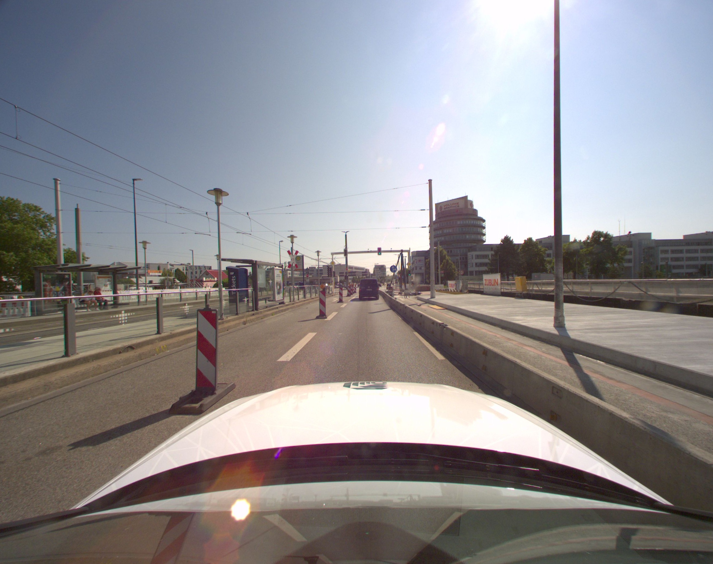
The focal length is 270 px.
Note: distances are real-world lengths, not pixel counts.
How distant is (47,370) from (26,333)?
6.58 meters

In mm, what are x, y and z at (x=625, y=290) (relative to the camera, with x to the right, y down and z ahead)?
(10943, 426, 11081)

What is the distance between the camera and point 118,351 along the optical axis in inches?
209

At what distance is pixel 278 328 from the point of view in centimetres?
909

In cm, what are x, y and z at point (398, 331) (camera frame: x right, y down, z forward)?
(115, 156, 820)

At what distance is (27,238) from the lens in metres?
47.0

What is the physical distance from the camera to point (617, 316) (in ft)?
28.3

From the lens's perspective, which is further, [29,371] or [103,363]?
[103,363]

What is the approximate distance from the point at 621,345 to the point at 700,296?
6.77 m

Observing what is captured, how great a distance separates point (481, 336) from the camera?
727cm

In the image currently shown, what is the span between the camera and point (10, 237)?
148 feet

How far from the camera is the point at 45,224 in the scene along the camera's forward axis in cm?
5299

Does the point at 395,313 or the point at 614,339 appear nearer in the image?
the point at 614,339

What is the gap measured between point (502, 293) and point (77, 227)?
143 ft

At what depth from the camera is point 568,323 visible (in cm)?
776

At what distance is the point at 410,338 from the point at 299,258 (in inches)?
672

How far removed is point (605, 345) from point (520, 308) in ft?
22.5

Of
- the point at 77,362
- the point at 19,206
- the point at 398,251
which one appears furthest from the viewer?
the point at 19,206

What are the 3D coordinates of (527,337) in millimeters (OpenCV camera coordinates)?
(4654, 1586, 7471)

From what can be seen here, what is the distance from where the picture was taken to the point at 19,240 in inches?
1814

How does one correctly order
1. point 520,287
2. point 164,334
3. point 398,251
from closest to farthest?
point 164,334 → point 520,287 → point 398,251

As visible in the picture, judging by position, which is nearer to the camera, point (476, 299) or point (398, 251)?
point (476, 299)

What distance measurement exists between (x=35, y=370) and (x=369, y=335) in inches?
245
